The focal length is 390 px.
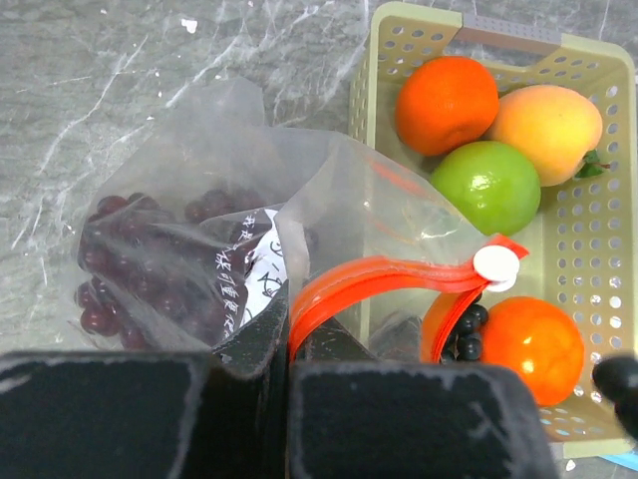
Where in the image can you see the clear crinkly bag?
(189,170)

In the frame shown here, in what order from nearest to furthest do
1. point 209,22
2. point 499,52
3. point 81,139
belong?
point 81,139 < point 209,22 < point 499,52

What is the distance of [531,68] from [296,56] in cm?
18.9

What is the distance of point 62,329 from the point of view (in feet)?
0.90

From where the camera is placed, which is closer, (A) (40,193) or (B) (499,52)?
(A) (40,193)

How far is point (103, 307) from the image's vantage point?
261 mm

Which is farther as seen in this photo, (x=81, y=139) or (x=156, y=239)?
(x=81, y=139)

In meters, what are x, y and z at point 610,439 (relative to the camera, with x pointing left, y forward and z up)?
(-0.199, 0.263, -0.134)

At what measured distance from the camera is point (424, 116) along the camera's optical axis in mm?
282

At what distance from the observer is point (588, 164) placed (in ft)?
1.01

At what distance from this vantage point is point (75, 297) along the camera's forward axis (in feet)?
0.90

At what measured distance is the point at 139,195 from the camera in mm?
286

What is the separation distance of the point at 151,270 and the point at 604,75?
0.37 metres

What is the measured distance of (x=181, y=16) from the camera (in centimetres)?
30.6

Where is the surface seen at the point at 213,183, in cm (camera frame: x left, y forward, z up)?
(7.9, 29.6, 4.5)

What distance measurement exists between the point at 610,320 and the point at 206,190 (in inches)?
12.66

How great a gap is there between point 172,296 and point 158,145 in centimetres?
12.5

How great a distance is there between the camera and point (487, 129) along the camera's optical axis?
0.985 ft
